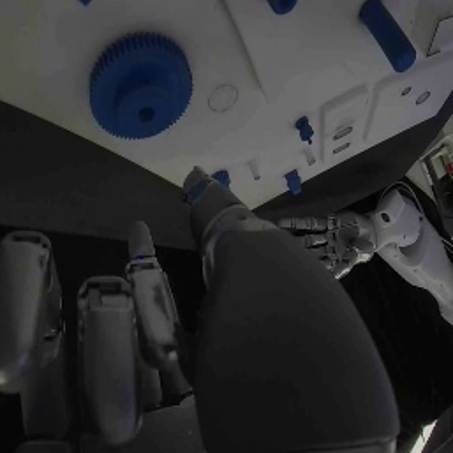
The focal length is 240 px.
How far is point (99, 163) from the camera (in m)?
0.18
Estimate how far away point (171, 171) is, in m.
0.22
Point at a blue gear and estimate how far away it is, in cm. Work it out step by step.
Pixel: (140, 87)
Edges: (141, 34), (141, 138)
Span in the image = 138 - 34 = 104 px
Real span ≈ 5.1 cm
Depth = focal length * real span / span in the image = 240 * 5.1 / 104 = 11.8 cm
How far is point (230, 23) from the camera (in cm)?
10.6
